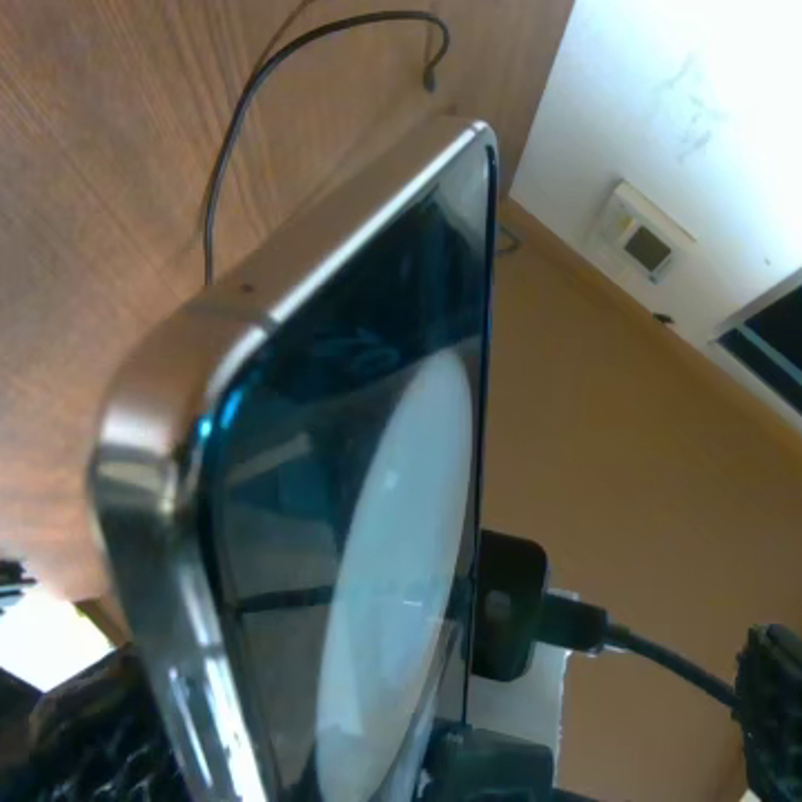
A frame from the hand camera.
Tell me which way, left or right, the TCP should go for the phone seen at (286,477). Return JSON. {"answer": "left"}
